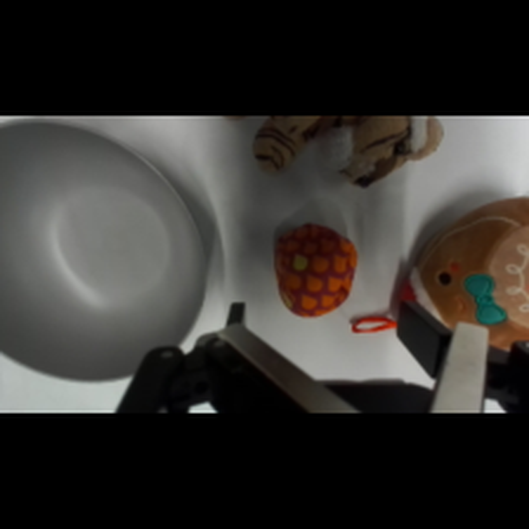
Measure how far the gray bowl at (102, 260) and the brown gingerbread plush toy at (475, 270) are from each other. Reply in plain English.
Roughly 0.286 m.
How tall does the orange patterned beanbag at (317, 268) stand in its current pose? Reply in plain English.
It stands 0.057 m high.
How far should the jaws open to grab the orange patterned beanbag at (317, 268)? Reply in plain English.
Best guess: 0.053 m.
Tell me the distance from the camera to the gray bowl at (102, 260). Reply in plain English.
The depth is 0.246 m.
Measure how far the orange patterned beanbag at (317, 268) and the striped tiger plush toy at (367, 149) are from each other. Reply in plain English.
They're about 0.079 m apart.
